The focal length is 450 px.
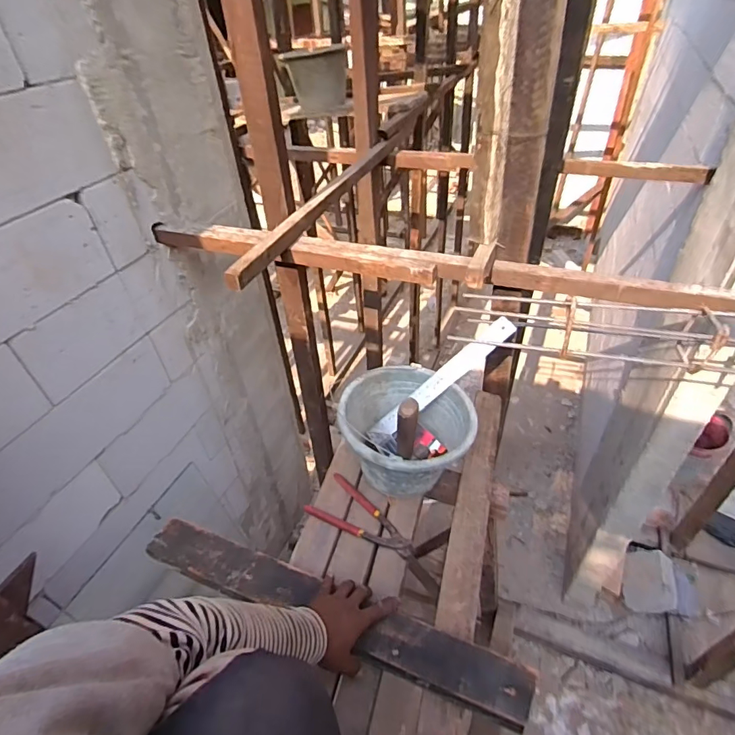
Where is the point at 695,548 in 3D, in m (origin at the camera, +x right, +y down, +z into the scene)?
(1.477, 0.814, 2.028)

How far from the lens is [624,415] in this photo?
1560 millimetres

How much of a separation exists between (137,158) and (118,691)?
1164 millimetres

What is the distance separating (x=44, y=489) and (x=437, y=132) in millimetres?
2438

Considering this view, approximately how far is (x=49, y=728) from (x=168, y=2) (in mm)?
1389

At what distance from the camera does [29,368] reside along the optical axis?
960 millimetres

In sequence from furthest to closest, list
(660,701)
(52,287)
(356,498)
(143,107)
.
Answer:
(660,701) > (143,107) > (52,287) > (356,498)

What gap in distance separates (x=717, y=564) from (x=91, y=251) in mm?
2618

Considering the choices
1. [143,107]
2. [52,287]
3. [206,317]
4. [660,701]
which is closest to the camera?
[52,287]

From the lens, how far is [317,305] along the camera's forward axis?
2859 millimetres

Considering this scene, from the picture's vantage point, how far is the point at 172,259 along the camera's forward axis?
1.237 m

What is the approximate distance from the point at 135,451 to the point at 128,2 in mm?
1076

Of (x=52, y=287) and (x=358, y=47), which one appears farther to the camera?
(x=358, y=47)

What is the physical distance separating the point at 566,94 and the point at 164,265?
119.2 cm

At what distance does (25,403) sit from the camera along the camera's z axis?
3.185ft

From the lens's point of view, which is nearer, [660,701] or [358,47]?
[358,47]

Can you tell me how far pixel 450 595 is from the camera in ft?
2.341

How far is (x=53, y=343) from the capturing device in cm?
99.6

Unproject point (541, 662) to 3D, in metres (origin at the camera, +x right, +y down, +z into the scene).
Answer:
(0.707, 1.204, 1.837)

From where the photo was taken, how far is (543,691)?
1769 mm

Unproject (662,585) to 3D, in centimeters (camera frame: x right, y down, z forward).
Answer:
(122.1, 90.3, 186.3)

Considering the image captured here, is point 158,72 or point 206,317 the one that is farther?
point 206,317

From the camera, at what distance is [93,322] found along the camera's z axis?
1.071m
